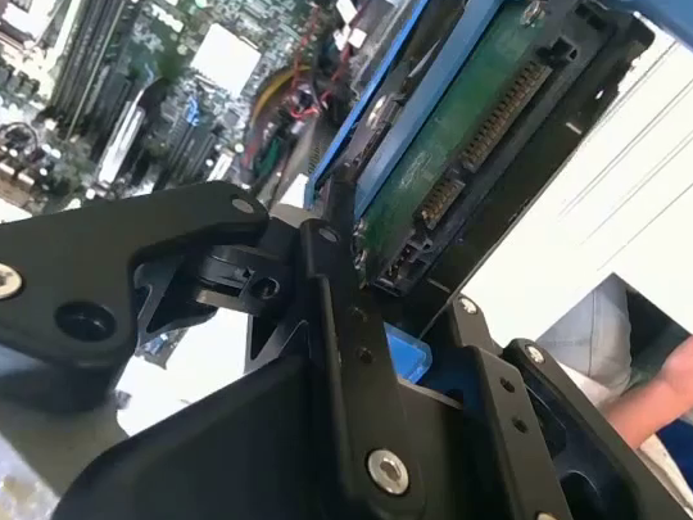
Q1. Camera-wise, the spot at pixel (263, 331) or the motherboard at (105, 53), which is closer?
A1. spot at pixel (263, 331)

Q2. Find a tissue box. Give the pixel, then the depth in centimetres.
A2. tissue box not found

